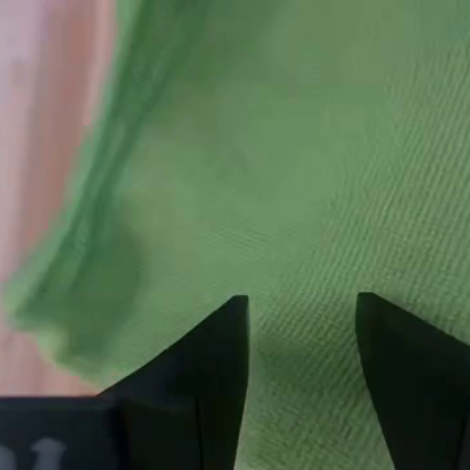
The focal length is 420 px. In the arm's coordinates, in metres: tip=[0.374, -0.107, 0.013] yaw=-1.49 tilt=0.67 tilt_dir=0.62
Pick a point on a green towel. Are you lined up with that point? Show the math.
Green towel: pixel (328, 150)
Where the gripper would land if lowered straight down: (313, 315)
Gap right in the picture ≈ 0.006 m
Gap up in the picture ≈ 0.049 m
Picture right, in the arm's axes = (cos(yaw), sin(yaw)) = (cos(-1.49), sin(-1.49)) = (0.081, -0.997)
Picture up, in the arm's axes = (-sin(yaw), cos(yaw)) = (0.997, 0.081)
Move = gap right * picture right + gap up * picture up = 0.006 * (0.081, -0.997) + 0.049 * (0.997, 0.081) = (0.049, -0.002) m
Goal = tip + move = (0.374, -0.107) + (0.049, -0.002) = (0.423, -0.109) m
Length of the move = sqrt(0.049^2 + (-0.002)^2) = 0.049 m
Lined up (within 0.02 m)? 0.049 >= 0.02, so no
